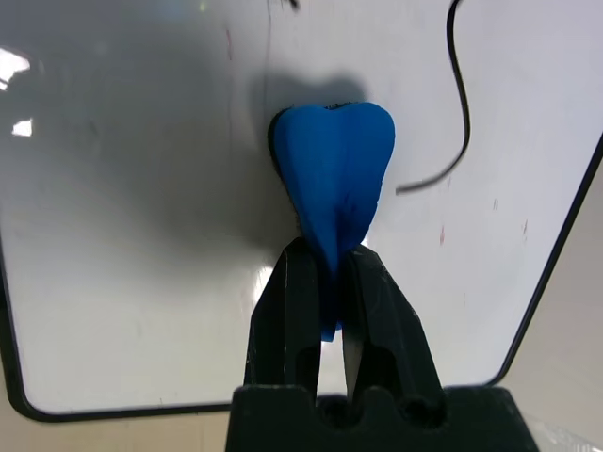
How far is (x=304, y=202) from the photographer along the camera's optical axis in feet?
0.348

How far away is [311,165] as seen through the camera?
104mm

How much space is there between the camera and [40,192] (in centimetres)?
10.4

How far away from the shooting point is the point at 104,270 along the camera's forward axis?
0.389ft

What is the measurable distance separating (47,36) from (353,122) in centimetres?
8.1

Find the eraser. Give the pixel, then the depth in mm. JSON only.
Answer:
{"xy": [334, 170], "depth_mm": 106}

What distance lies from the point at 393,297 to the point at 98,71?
0.313 ft

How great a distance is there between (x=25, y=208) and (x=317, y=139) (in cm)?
8.5

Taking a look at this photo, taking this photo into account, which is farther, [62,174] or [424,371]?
[62,174]

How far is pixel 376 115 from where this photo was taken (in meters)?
0.108

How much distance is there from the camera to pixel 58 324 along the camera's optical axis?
121 millimetres

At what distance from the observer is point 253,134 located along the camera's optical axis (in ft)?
0.380

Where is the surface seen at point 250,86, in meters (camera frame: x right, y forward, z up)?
(-0.014, 0.110, 0.041)

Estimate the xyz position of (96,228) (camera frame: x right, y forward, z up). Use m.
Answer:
(-0.061, 0.113, -0.001)

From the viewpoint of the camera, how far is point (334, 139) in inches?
4.10

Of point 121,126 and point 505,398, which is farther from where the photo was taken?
point 121,126

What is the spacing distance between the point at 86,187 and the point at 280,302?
0.220ft
